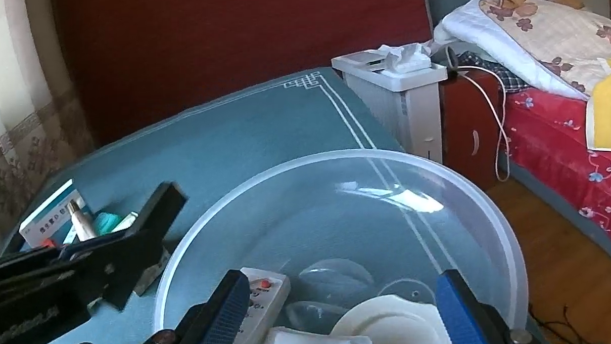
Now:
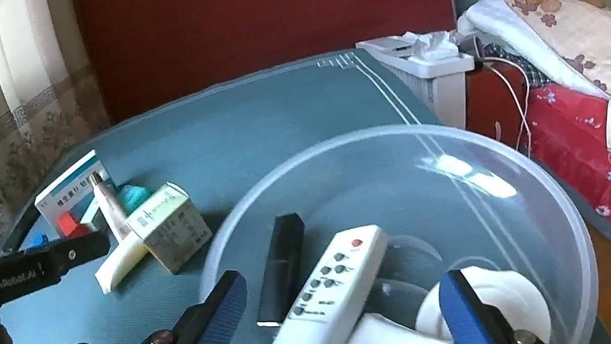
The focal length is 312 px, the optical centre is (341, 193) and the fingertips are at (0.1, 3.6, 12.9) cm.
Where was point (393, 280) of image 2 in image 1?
[325, 303]
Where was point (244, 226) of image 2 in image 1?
[193, 253]
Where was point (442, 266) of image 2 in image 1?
[374, 289]
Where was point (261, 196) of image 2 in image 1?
[210, 222]
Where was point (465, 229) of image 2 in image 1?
[404, 252]
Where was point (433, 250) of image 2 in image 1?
[366, 273]
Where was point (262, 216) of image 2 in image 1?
[211, 241]
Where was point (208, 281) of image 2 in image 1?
[159, 305]
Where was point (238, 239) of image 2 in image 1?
[186, 265]
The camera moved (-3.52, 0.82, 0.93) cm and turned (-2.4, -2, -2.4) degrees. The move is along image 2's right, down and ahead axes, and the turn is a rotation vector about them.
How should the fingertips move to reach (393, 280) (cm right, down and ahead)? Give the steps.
Match in image 1: (325, 303)
Lens distortion: small
Corrected for the turn = (325, 303) rotated by (2.4, 2, 2.4) degrees = (332, 288)
Disparity in x = 332 - 393 = -61 px
Pixels from centre = 332 - 341 = -9 px
Depth = (focal length * move right - pixels from centre * move ahead) / disparity = (312 * (-3.52) - (-9) * 0.93) / (-61) = (-1098.24 - (-8.37)) / (-61) = -1089.87 / (-61) = 17.9 cm
Right of the camera ≈ 3.1 cm
Down from the camera ≈ 5.2 cm
Offset = (right, down, depth) - fingertips = (3.1, 5.2, 17.9) - (0.1, 3.6, 12.9) = (3.0, 1.6, 5.0) cm
Is that point where the fingertips would close? no
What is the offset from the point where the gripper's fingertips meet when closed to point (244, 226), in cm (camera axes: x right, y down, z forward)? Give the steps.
Match in image 1: (193, 253)
Lens distortion: too large to triangulate
Depth by eye ≈ 19.7 cm
Right of the camera ≈ -6.4 cm
Down from the camera ≈ 2.2 cm
Offset = (right, down, depth) - fingertips = (-6.4, 2.2, 19.7) - (0.1, 3.6, 12.9) = (-6.5, -1.4, 6.8) cm
Is that point where the fingertips would close? no
